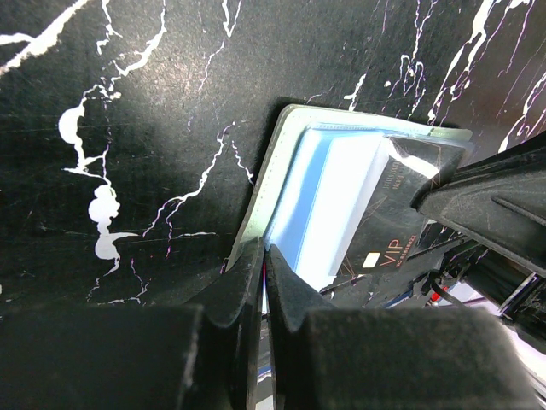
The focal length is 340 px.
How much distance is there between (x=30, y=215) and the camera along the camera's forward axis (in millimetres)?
87

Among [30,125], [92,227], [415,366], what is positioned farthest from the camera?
[92,227]

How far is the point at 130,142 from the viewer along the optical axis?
92 mm

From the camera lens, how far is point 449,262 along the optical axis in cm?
38.0

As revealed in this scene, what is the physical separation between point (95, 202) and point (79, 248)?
0.017 metres

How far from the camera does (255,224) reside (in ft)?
0.448

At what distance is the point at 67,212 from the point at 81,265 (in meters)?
0.021

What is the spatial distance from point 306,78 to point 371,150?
0.047 metres

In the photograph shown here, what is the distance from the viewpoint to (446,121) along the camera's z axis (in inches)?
7.56

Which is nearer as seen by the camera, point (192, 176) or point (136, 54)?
point (136, 54)

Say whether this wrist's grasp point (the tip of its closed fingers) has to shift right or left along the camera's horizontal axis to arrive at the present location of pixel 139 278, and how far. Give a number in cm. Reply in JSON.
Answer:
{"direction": "left", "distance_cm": 4.5}

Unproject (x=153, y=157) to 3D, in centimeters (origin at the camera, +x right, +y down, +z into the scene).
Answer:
(-3.4, -1.5, 9.8)

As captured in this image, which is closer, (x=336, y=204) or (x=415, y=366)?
(x=415, y=366)

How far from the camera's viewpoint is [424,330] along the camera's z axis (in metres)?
0.033

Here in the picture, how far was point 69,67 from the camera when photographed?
0.243 ft

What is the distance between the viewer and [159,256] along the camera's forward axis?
12.2 centimetres

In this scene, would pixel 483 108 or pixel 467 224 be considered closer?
pixel 467 224

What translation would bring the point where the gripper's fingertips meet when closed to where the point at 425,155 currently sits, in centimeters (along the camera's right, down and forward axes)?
(8.1, -4.5, 1.7)

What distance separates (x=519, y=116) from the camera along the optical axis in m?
0.255

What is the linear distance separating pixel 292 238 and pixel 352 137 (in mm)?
49

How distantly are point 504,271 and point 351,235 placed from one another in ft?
1.109

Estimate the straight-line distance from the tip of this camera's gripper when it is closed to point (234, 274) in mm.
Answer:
46

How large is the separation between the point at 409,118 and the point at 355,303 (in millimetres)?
178

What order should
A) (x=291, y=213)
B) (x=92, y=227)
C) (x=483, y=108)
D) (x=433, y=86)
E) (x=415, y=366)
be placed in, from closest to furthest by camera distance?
(x=415, y=366)
(x=92, y=227)
(x=291, y=213)
(x=433, y=86)
(x=483, y=108)

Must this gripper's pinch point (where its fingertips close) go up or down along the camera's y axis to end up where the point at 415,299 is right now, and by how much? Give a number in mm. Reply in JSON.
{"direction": "down", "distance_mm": 92}

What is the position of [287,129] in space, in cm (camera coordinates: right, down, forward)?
(0.7, -2.7, 11.7)

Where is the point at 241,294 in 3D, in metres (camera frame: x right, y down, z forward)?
(-0.007, 0.023, 0.089)
